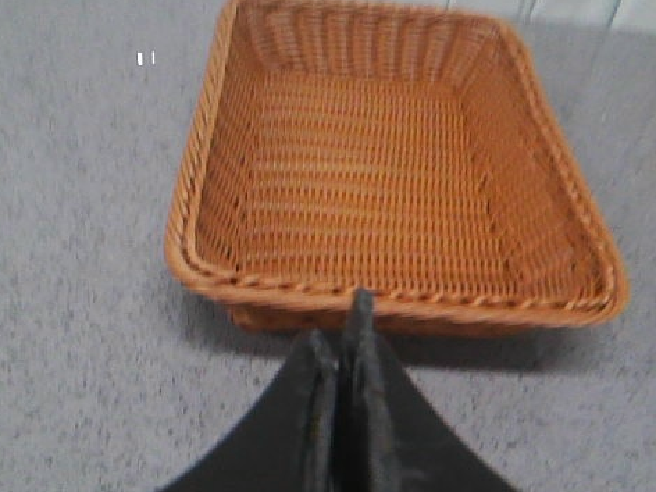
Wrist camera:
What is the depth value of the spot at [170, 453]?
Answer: 33.5 cm
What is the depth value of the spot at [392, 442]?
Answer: 7.7 cm
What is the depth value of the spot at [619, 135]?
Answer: 59.0 cm
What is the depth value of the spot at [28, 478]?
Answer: 32.0 cm
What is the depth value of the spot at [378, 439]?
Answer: 7.9 cm
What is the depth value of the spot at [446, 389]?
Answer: 37.8 cm
